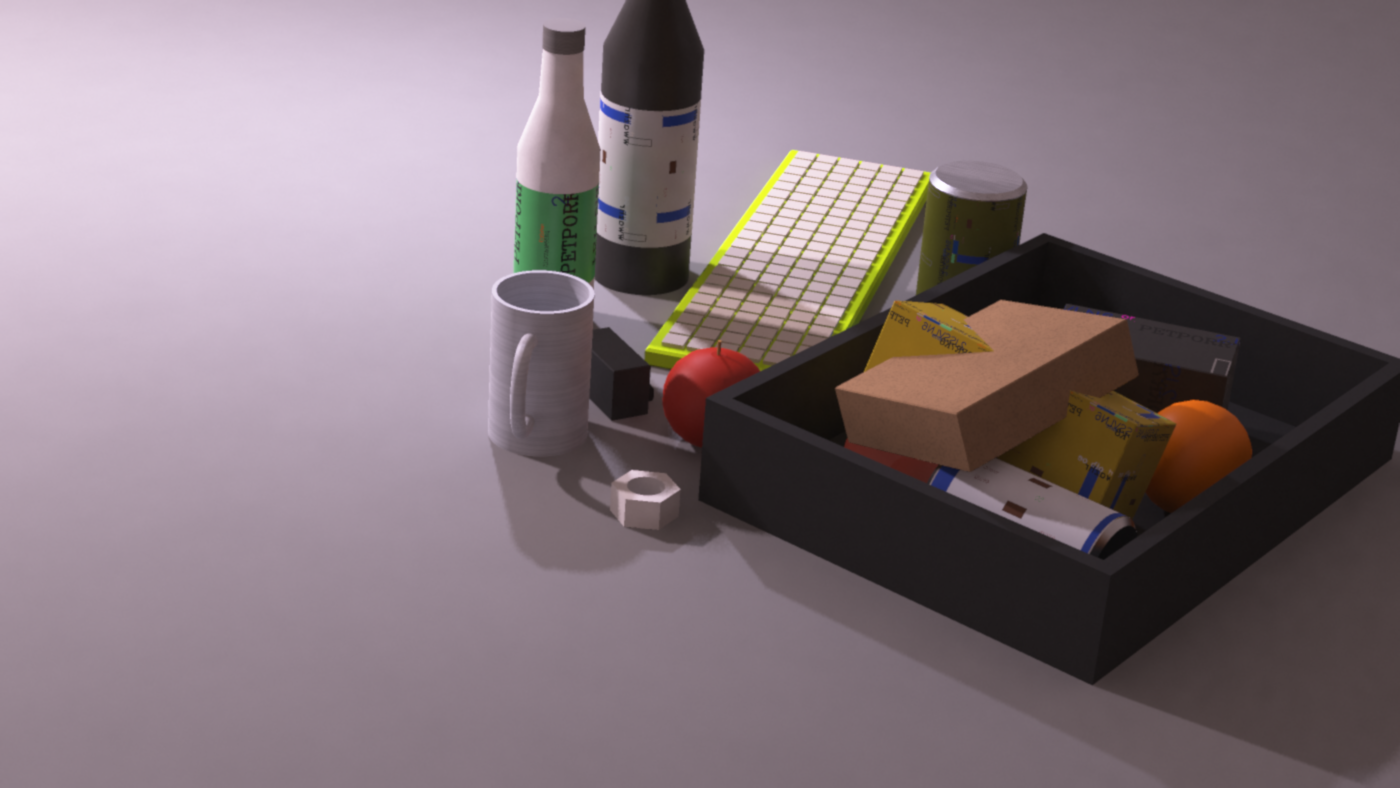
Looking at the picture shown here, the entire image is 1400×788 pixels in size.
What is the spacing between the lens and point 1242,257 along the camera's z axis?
1.979 metres

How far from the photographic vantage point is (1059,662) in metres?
1.402

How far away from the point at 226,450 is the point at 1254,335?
0.722 meters

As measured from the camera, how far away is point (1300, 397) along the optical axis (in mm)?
1691

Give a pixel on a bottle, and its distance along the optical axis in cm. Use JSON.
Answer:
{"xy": [558, 164], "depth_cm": 169.3}

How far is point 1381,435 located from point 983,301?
296mm

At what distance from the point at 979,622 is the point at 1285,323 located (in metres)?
0.398

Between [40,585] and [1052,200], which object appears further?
[1052,200]

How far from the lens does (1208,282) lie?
6.326 feet

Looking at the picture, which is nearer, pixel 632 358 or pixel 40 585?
pixel 40 585

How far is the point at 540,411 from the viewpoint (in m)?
1.579

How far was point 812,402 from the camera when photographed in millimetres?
1602

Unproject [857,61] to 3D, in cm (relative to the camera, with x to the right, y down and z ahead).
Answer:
(15.6, -32.9, 236.0)

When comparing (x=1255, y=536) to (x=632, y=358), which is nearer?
(x=1255, y=536)

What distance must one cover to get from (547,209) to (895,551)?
40.9 centimetres

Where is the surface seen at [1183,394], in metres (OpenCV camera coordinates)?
(0.328, 0.000, 1.621)

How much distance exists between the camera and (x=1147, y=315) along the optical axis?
1752 millimetres

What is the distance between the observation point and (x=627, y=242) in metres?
1.816

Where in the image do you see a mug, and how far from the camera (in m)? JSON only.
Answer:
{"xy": [540, 362], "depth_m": 1.563}
